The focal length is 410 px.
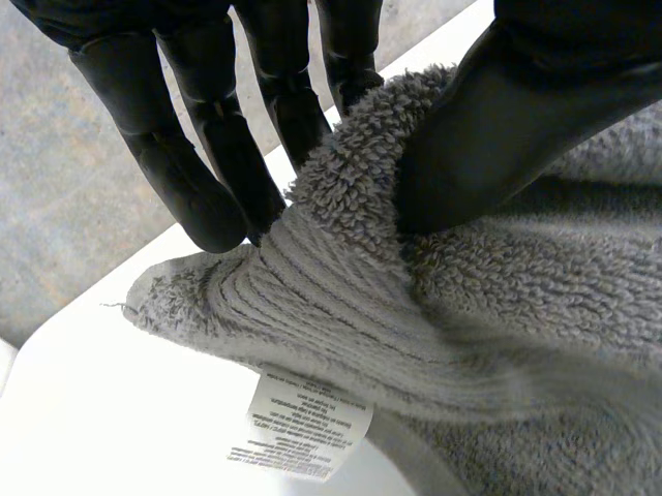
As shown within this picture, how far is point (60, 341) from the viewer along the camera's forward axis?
0.507m

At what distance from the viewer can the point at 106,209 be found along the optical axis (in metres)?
0.578

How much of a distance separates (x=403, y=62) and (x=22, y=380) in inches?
27.76

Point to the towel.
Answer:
(518,309)

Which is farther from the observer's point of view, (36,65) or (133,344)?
(36,65)

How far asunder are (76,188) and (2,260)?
13.5cm

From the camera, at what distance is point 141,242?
0.614 meters

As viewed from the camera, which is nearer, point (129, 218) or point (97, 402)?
point (97, 402)

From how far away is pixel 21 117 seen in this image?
501mm

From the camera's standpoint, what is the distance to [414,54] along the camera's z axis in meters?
0.680

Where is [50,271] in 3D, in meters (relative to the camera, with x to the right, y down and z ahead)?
(-0.399, 0.028, 0.570)

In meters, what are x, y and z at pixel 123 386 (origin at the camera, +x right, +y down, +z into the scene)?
(-0.186, 0.122, 0.361)

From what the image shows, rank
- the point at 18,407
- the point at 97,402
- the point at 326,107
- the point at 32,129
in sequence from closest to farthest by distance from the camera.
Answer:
the point at 97,402
the point at 18,407
the point at 32,129
the point at 326,107

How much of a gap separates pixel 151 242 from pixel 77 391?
266 millimetres

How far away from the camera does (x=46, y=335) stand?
0.545 meters

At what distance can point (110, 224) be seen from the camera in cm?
58.7

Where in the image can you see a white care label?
(300,424)

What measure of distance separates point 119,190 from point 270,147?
235mm

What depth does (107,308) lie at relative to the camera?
511 mm
